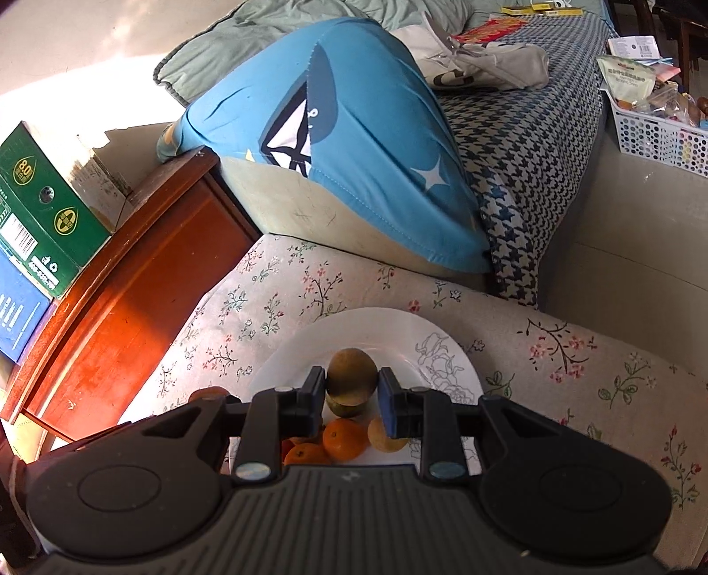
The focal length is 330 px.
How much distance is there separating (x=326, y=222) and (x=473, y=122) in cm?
21.2

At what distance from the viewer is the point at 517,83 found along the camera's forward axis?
34.8cm

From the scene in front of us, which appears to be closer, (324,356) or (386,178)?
(386,178)

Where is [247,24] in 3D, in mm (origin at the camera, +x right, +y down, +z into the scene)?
(-231, -621, 529)

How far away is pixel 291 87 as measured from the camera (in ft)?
0.63

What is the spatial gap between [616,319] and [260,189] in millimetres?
622

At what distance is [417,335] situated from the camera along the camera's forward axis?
9.17 inches

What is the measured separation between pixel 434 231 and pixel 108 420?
500 mm

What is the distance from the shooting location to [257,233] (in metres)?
0.48

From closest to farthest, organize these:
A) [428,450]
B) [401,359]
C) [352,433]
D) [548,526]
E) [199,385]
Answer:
[548,526] < [428,450] < [352,433] < [401,359] < [199,385]

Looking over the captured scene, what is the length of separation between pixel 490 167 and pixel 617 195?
65.5cm

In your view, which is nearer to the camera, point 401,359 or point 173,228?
point 401,359

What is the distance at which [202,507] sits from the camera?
0.04m

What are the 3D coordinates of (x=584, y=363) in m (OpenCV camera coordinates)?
(0.152, 0.043, 0.170)

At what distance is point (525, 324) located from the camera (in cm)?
20.6

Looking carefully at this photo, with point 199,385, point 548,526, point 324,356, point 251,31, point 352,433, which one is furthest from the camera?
point 251,31

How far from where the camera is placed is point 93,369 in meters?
0.34

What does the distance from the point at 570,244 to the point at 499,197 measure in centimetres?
46.5

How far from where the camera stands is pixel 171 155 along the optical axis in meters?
0.48

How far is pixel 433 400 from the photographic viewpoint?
88mm

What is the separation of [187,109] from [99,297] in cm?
27.7

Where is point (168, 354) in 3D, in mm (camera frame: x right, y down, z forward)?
(-248, 80, 400)

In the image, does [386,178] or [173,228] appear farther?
[173,228]
